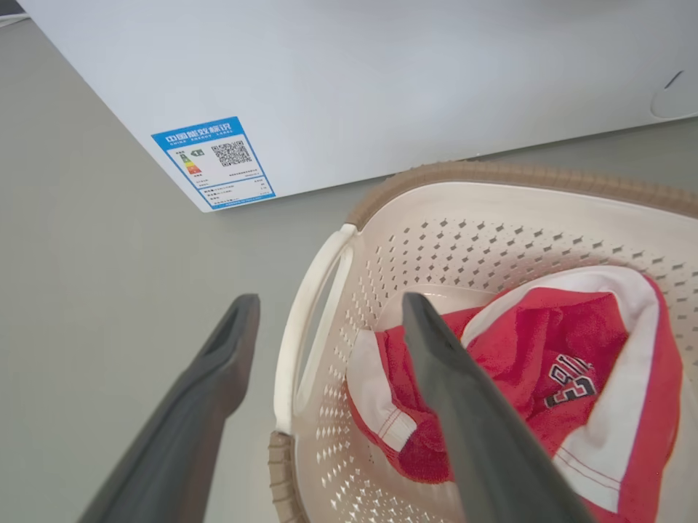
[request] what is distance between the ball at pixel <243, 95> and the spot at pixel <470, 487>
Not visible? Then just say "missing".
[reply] missing
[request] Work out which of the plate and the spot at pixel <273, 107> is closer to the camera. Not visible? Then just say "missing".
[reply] missing
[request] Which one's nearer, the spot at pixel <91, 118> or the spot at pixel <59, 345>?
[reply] The spot at pixel <59, 345>
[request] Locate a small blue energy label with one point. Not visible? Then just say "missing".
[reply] <212, 163>
